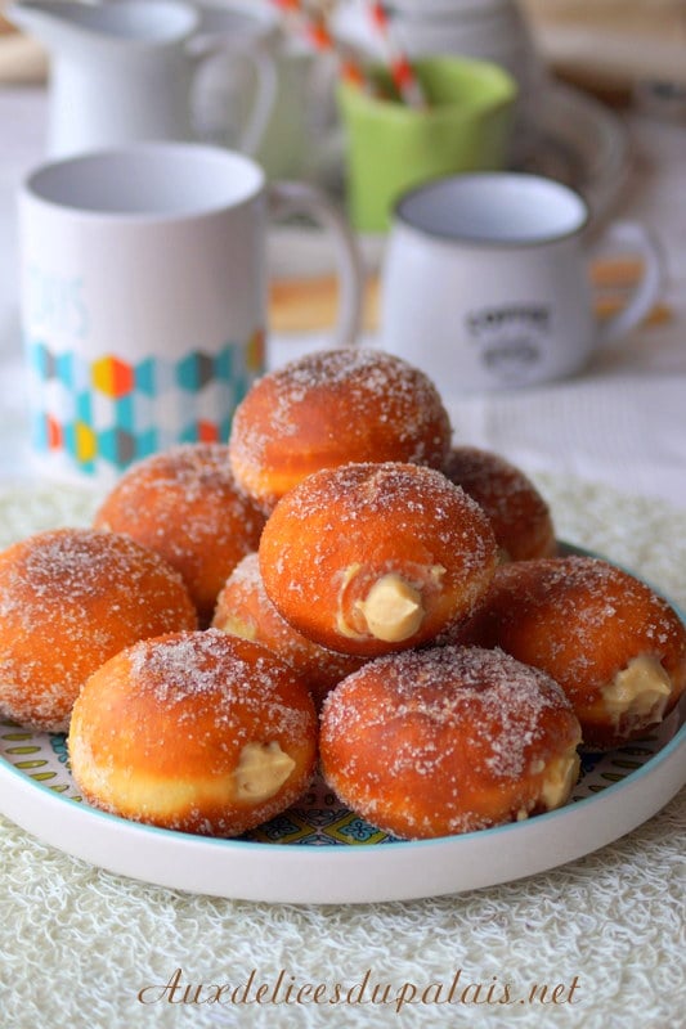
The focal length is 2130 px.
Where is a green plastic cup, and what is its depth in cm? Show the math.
Position in the image: (422, 133)
Edge pixels: (346, 180), (511, 76)
Size in pixels = √((511 - 346)² + (180 - 76)²) = 195 px
True size ≈ 8.5 cm
Depth = focal length · true size / size in pixels = 2130 · 8.5 / 195 = 92.8 cm
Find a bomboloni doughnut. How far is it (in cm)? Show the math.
Position in the image: (448, 742)
Edge pixels: (319, 742), (577, 742)
Size in pixels = 577 - 319 = 258 px
True size ≈ 6.4 cm
Depth = focal length · true size / size in pixels = 2130 · 6.4 / 258 = 52.8 cm
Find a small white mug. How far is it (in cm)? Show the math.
Position in the image: (151, 297)
Edge pixels: (45, 470), (238, 156)
Size in pixels = √((238 - 45)² + (470 - 156)²) = 369 px
True size ≈ 12.8 cm
Depth = focal length · true size / size in pixels = 2130 · 12.8 / 369 = 73.9 cm
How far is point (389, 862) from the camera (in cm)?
51.7
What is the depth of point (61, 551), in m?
0.58
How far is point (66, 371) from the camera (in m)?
0.74
